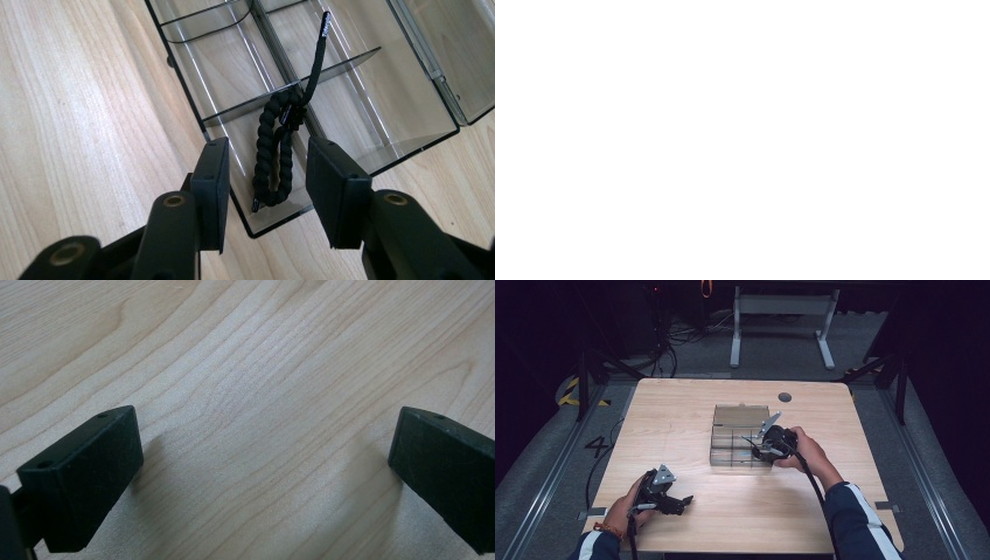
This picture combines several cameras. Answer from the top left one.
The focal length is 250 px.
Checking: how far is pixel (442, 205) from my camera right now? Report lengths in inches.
Roughly 6.9 in from the viewpoint.
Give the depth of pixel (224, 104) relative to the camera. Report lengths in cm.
It's roughly 16.6 cm from the lens.
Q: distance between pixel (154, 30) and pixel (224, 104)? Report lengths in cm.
It comes to 6.7 cm.
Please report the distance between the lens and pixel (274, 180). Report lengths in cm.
Approximately 15.8 cm.
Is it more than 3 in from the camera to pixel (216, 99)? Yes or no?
yes
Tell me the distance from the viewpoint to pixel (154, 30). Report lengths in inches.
6.6 in, roughly.
